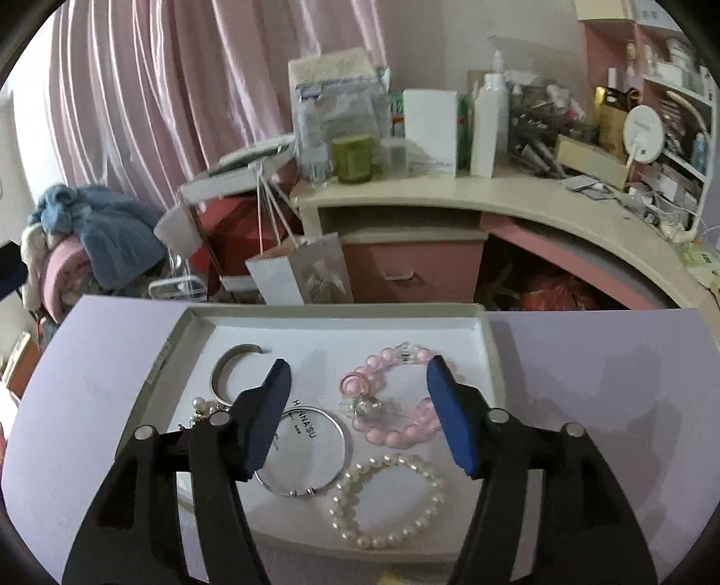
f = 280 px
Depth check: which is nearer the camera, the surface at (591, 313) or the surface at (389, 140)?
Looking at the surface at (591, 313) and the surface at (389, 140), what sits nearer the lens is the surface at (591, 313).

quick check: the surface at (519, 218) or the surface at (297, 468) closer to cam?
Measured from the camera, the closer of the surface at (519, 218) and the surface at (297, 468) is the surface at (297, 468).

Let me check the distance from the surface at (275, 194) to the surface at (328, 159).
The distance of the surface at (275, 194) from the surface at (328, 159) is about 13.1 cm.

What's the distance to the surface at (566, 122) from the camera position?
The estimated depth of the surface at (566, 122) from the camera is 51.4 cm.

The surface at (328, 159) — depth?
Looking through the camera, the surface at (328, 159) is about 51.3 cm away.

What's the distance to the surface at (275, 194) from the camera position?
The distance from the camera to the surface at (275, 194) is 48.2 cm.

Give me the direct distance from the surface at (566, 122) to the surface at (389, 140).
The segment joining the surface at (566, 122) and the surface at (389, 140) has a length of 55.9 cm.

